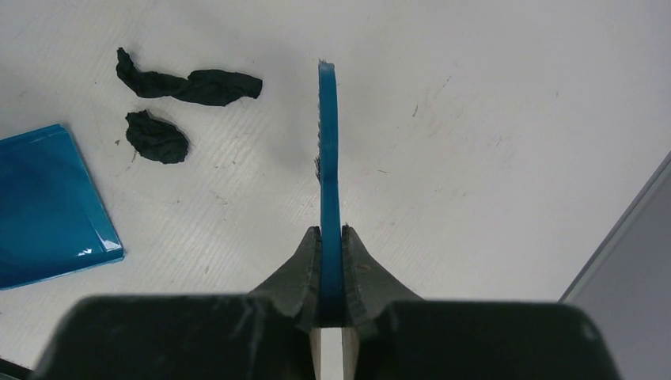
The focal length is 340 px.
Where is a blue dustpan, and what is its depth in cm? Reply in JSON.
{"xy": [59, 239], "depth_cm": 30.6}
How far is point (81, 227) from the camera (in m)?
0.307
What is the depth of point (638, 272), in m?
0.404
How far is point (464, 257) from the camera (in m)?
0.380
